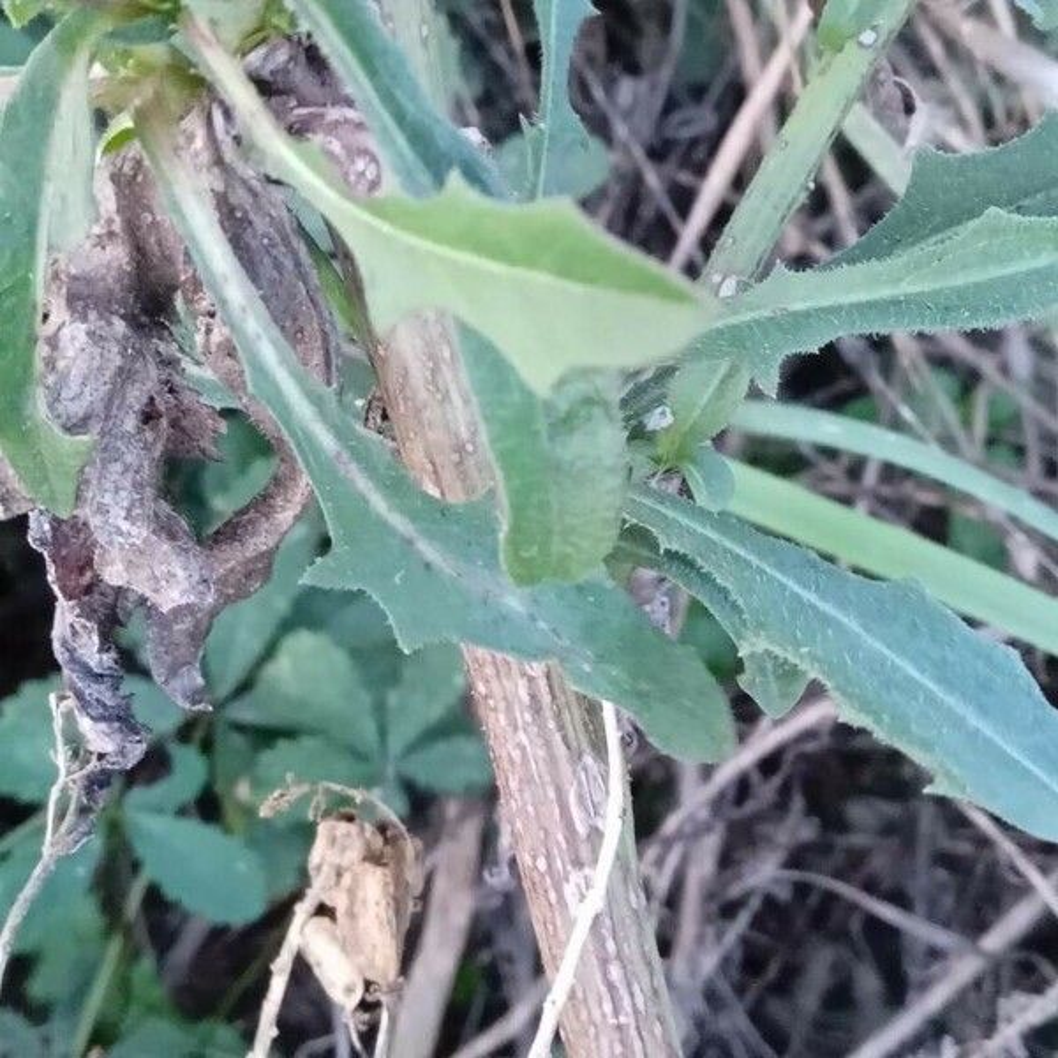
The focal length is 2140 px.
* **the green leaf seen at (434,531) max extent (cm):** 10.9
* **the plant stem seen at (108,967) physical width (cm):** 0.4
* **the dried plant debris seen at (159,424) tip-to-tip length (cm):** 8.8
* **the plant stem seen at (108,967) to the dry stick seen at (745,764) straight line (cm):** 13.3
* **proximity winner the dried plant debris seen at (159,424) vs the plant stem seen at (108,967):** dried plant debris
